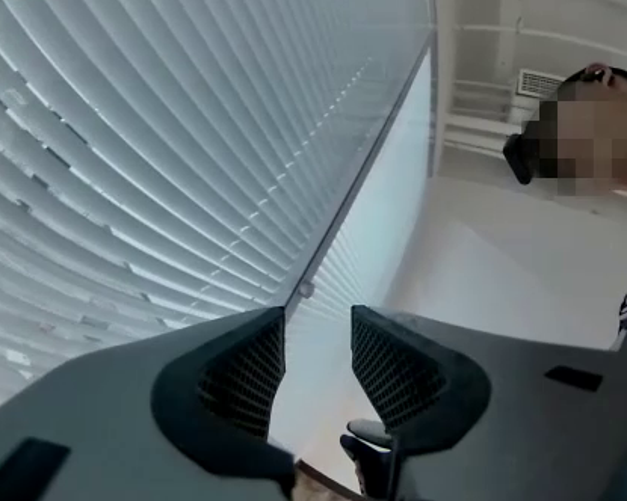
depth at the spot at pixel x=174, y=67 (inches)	5.0
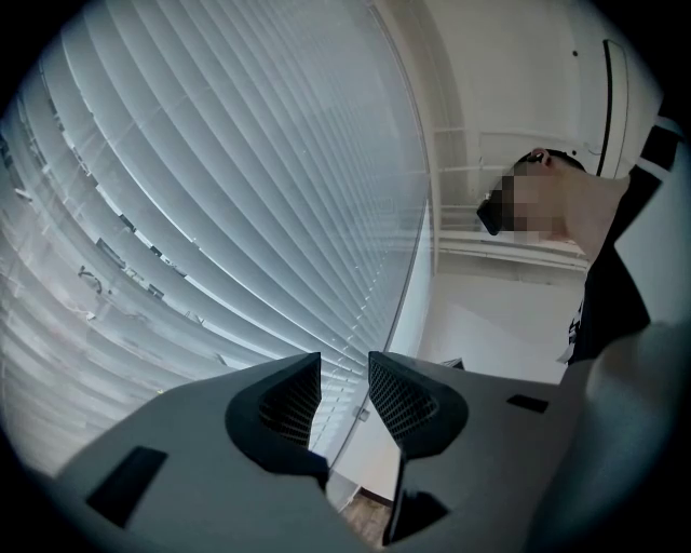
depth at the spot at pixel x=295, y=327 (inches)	7.8
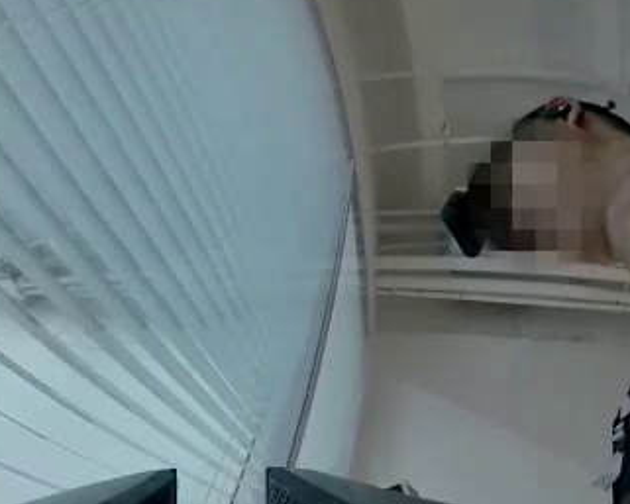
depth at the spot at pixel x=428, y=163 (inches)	78.9
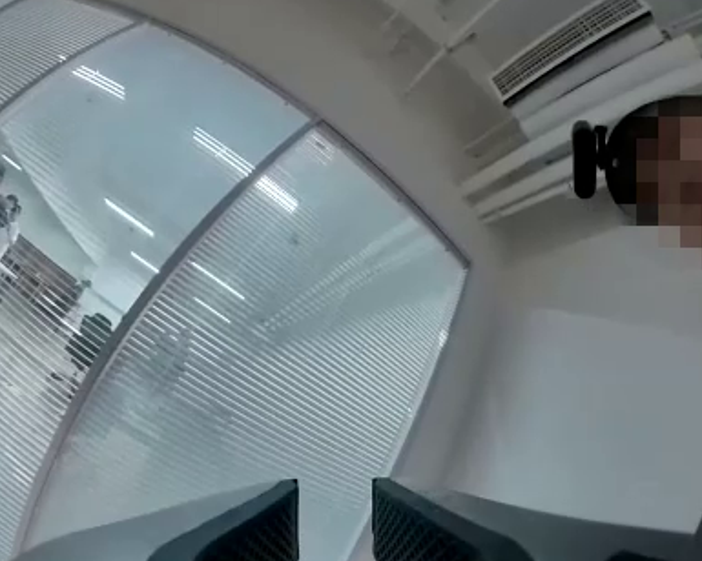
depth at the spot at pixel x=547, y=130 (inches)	47.7
